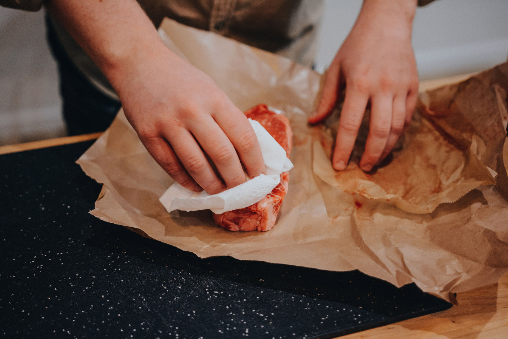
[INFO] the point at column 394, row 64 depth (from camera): 56.8 cm
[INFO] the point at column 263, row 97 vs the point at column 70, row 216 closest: The point at column 70, row 216
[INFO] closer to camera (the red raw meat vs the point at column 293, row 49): The red raw meat
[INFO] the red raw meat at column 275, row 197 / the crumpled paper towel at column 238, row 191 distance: 5.8 cm
